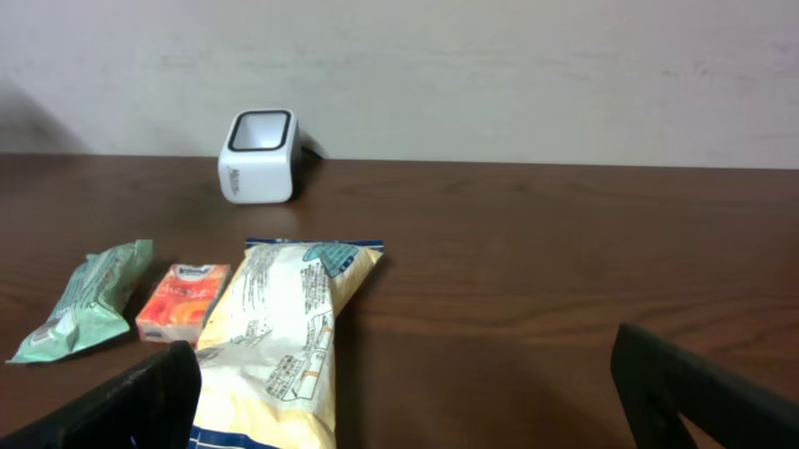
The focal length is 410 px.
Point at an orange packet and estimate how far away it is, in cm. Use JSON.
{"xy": [170, 317], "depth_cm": 30.0}
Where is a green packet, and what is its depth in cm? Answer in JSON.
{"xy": [88, 322], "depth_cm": 29.7}
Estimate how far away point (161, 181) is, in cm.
56.2
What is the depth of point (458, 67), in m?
0.524
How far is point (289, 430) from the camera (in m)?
0.199
